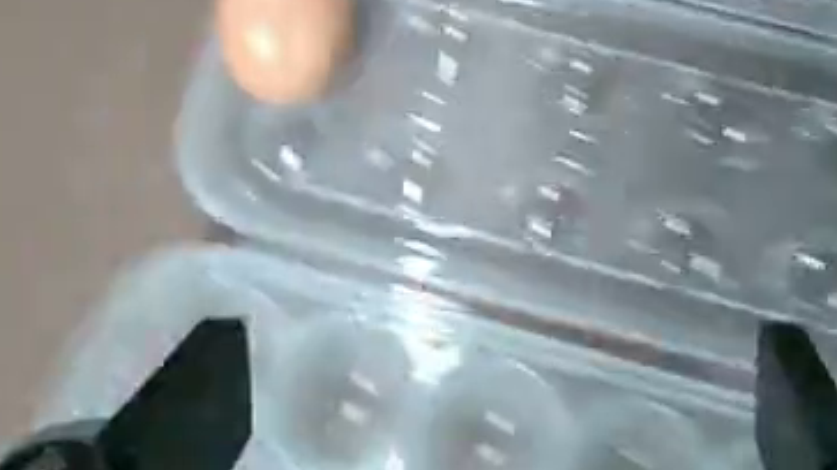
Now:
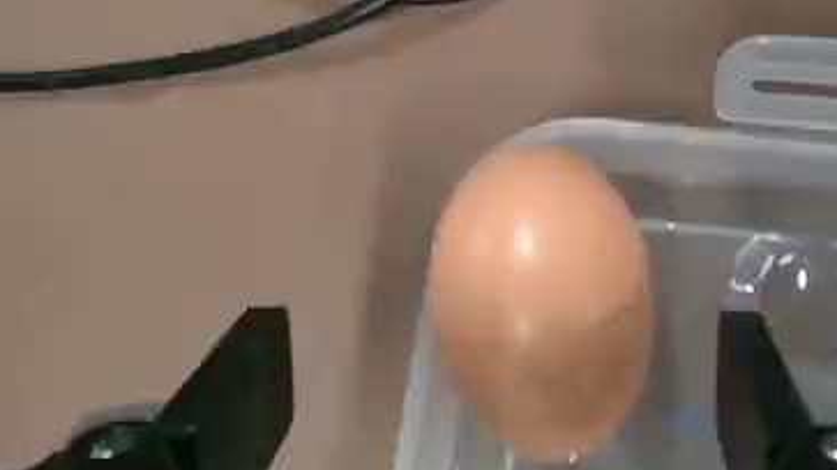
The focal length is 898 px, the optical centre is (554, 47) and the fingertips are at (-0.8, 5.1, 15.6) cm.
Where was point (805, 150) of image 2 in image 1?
out of view
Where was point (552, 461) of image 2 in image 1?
[280, 110]
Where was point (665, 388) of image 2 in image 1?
[352, 79]
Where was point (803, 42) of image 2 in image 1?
out of view
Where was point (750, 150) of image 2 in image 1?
out of view
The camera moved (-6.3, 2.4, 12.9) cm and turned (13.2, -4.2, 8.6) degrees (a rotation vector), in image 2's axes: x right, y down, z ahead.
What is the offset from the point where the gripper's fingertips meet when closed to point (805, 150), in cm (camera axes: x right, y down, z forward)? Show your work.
Same point in image 1: out of view, so can't triangulate
Depth ≈ 19.2 cm
Right of the camera = (x - centre x) × depth / focal length = (805 - 554) × 19.2 / 898 = 5.4 cm
Down from the camera = (y - centre y) × depth / focal length = (150 - 47) × 19.2 / 898 = 2.2 cm
From the fingertips = (right, down, depth) - fingertips = (5.4, 2.2, 19.2) - (-0.8, 5.1, 15.6) = (6.2, -2.9, 3.6) cm
Between the fingers? no
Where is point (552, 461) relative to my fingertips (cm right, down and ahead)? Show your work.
Same point in image 1: (280, 110)
Lens distortion: small
Corrected for the turn = (280, 110) rotated by (-13.2, 4.2, -8.6) degrees = (368, 359)
Disparity in x = 368 - 552 = -184 px
Pixels from centre = 368 - 554 = -186 px
Depth = (focal length × move right - pixels from centre × move ahead) / disparity = (898 × (-6.3) - (-186) × 12.9) / (-184) = (-5657.4 - (-2399.4)) / (-184) = -3258 / (-184) = 17.7 cm
Right of the camera = (x - centre x) × depth / focal length = (552 - 554) × 17.7 / 898 = 0.0 cm
Down from the camera = (y - centre y) × depth / focal length = (461 - 47) × 17.7 / 898 = 8.2 cm
From the fingertips = (right, down, depth) - fingertips = (0.0, 8.2, 17.7) - (-0.8, 5.1, 15.6) = (0.8, 3.1, 2.1) cm
Between the fingers? no
